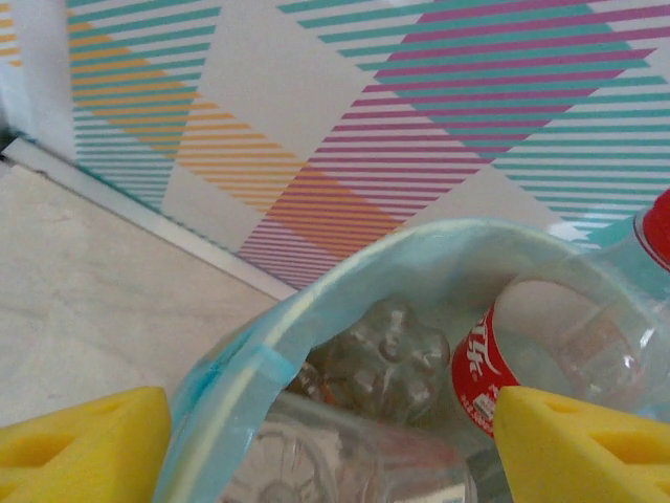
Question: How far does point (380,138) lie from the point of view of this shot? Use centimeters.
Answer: approx. 25.9 cm

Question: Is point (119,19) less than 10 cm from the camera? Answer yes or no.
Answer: no

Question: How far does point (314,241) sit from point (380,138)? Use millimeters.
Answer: approx. 141 mm

